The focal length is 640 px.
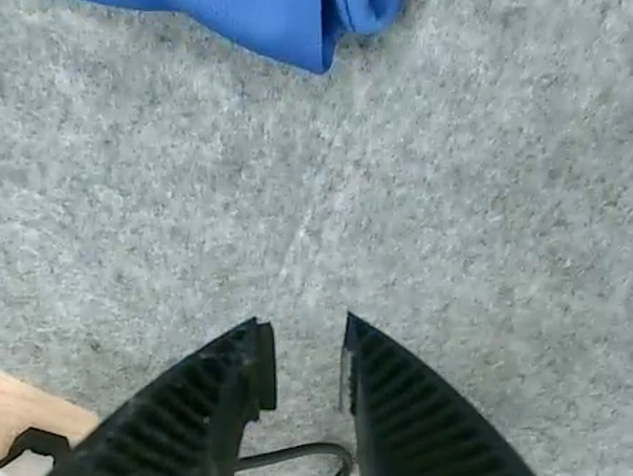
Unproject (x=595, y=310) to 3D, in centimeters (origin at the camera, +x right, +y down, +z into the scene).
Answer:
(8.9, 2.3, 20.6)

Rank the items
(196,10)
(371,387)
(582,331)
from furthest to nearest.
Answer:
1. (582,331)
2. (196,10)
3. (371,387)

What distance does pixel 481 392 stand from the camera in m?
0.217

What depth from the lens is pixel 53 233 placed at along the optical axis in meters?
0.194

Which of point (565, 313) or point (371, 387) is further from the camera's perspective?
point (565, 313)

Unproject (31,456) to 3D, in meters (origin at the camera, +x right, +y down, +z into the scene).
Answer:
(-0.098, 0.075, 0.222)

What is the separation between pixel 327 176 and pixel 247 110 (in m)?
0.030

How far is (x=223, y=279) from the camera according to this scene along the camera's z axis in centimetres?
20.1

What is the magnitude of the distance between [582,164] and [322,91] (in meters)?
0.078

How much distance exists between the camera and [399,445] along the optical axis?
96 mm

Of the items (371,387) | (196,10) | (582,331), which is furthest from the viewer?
(582,331)

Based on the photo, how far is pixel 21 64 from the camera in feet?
0.579

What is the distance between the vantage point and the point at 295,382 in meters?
0.215

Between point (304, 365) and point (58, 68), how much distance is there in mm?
116

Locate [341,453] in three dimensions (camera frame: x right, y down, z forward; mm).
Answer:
(9, 75, 223)

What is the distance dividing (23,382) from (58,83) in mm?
101

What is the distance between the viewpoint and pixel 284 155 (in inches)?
7.35

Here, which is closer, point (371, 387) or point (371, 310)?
point (371, 387)

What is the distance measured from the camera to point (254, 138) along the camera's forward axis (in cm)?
18.5

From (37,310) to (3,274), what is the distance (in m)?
0.015

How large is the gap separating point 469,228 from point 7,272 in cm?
14.2

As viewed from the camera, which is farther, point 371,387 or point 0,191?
point 0,191

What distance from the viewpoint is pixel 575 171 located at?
190mm
